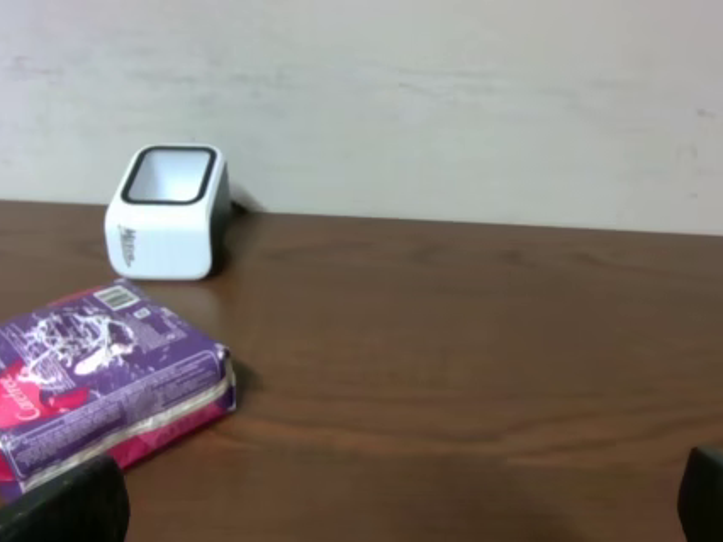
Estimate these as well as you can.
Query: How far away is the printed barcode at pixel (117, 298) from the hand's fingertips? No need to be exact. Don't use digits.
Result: thirty-one centimetres
